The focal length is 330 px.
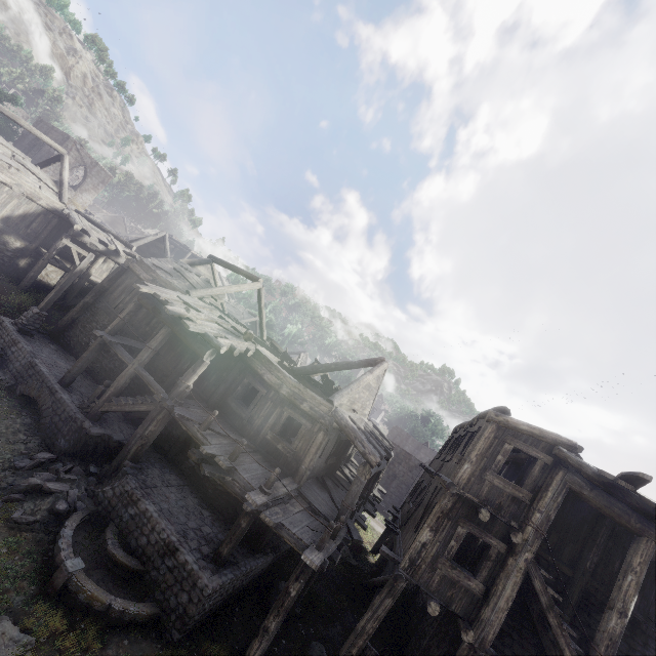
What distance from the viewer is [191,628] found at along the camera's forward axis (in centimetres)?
861

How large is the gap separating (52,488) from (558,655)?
15.6m

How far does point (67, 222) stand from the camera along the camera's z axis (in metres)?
21.6

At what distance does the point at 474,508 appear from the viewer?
9.70 m

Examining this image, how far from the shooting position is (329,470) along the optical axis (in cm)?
1619

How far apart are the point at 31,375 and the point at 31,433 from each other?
266 centimetres

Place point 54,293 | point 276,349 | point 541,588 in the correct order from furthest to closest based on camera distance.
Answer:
point 276,349 → point 54,293 → point 541,588

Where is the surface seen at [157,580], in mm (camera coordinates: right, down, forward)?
(-4610, 6824, 8859)

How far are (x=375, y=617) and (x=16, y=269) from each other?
26368mm

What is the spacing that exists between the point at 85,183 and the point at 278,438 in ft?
138

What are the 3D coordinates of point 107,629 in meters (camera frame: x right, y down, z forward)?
(-5.21, 7.13, 7.74)

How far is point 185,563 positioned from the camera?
29.0ft

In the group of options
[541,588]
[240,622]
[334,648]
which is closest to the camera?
[541,588]

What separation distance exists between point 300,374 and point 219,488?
19.3ft

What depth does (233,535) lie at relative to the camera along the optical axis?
31.9 feet

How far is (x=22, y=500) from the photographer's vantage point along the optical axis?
9.27 m

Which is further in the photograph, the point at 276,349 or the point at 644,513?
the point at 276,349

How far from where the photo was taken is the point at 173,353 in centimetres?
1516

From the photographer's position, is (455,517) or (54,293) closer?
(455,517)

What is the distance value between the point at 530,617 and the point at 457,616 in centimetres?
324

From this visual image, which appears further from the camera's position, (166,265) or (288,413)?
(166,265)

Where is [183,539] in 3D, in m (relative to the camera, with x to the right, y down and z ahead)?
(-4.25, 6.24, 9.67)

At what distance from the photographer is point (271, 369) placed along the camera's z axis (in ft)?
45.2
